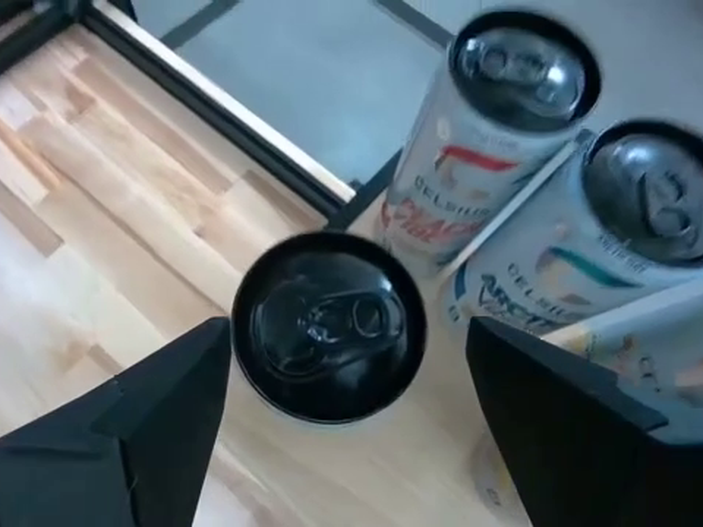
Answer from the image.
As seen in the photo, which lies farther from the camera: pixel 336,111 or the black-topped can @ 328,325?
pixel 336,111

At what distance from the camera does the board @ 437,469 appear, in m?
0.269 meters

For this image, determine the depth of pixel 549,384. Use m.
0.079 meters

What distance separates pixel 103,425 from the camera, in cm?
5.9 centimeters

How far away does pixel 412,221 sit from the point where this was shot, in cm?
24.1 centimeters

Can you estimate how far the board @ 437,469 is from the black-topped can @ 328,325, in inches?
6.7 inches

